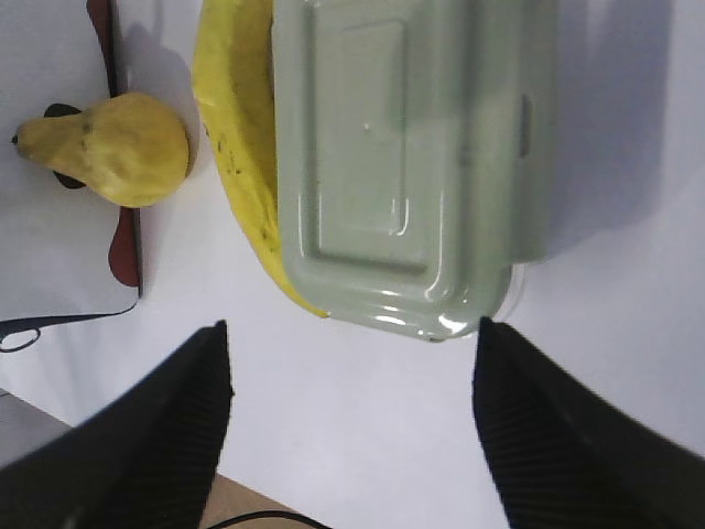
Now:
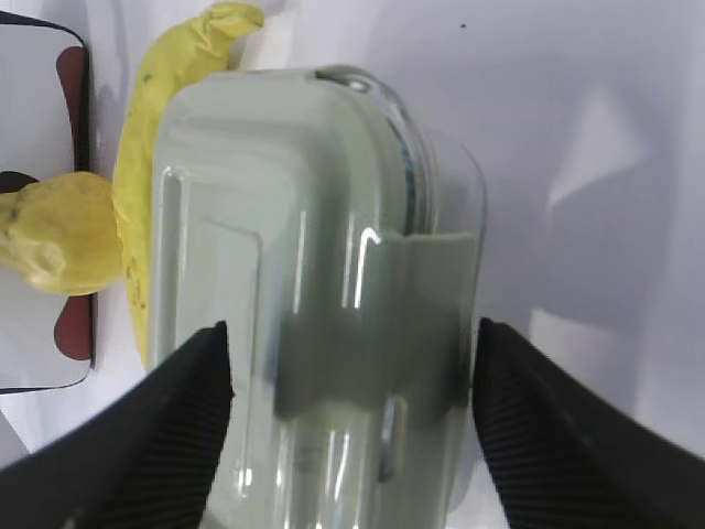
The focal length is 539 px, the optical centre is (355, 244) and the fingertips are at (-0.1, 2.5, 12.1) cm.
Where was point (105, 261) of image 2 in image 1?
[170, 166]
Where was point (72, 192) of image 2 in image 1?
[136, 105]
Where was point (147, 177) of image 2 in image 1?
[228, 61]
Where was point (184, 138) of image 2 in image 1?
out of view
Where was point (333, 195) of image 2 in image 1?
out of view
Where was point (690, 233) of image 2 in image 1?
out of view
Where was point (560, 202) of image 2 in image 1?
out of view
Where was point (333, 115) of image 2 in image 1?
out of view
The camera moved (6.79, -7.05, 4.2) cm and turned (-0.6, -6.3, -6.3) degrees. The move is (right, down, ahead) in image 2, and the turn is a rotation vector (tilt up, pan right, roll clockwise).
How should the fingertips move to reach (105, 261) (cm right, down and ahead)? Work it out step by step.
Match in image 1: (170, 166)
Lens distortion: small
Corrected for the turn = (170, 166) rotated by (0.6, 6.3, 6.3) degrees = (243, 147)
Disparity in x = 243 − 105 = 138 px
Pixels from centre = 243 − 355 = -112 px
Depth = (focal length × move right − pixels from centre × move ahead) ÷ disparity = (539 × 6.79 − (-112) × 4.2) ÷ 138 = (3659.81 − (-470.4)) ÷ 138 = 4130.21 ÷ 138 = 29.9 cm
Right of the camera ≈ -13.7 cm
Down from the camera ≈ 0.9 cm
From the fingertips = (right, down, depth) − fingertips = (-13.7, 0.9, 29.9) − (-0.1, 2.5, 12.1) = (-13.6, -1.6, 17.8) cm
Between the fingers? no
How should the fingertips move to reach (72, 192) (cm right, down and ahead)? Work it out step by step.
Match in image 1: (136, 105)
Lens distortion: small
Corrected for the turn = (136, 105) rotated by (0.6, 6.3, 6.3) degrees = (218, 85)
Disparity in x = 218 − 72 = 146 px
Pixels from centre = 218 − 355 = -137 px
Depth = (focal length × move right − pixels from centre × move ahead) ÷ disparity = (539 × 6.79 − (-137) × 4.2) ÷ 146 = (3659.81 − (-575.4)) ÷ 146 = 4235.21 ÷ 146 = 29.0 cm
Right of the camera = (x − centre x) × depth ÷ focal length = (72 − 355) × 29.0 ÷ 539 = -15.2 cm
Down from the camera = (y − centre y) × depth ÷ focal length = (192 − 244) × 29.0 ÷ 539 = -2.8 cm
From the fingertips = (right, down, depth) − fingertips = (-15.2, -2.8, 29.0) − (-0.1, 2.5, 12.1) = (-15.1, -5.3, 16.9) cm
Between the fingers? no
